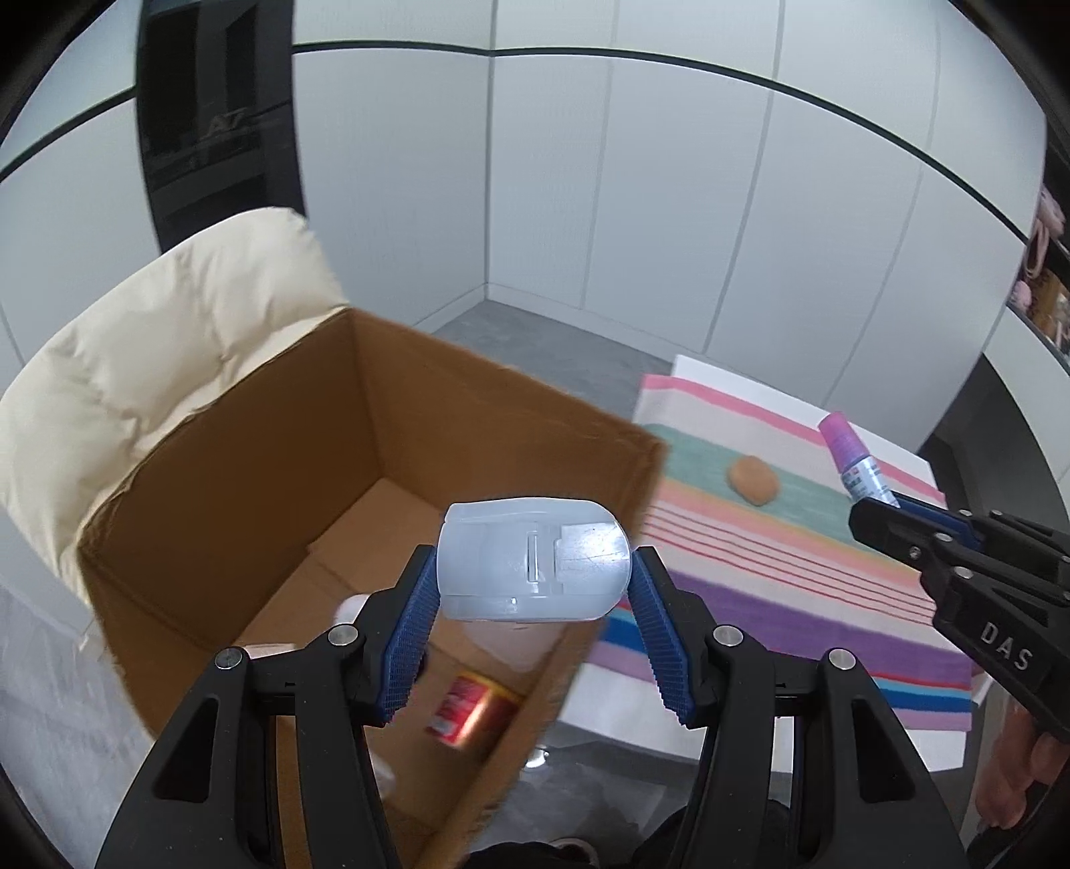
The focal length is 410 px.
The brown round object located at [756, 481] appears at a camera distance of 0.42 m.
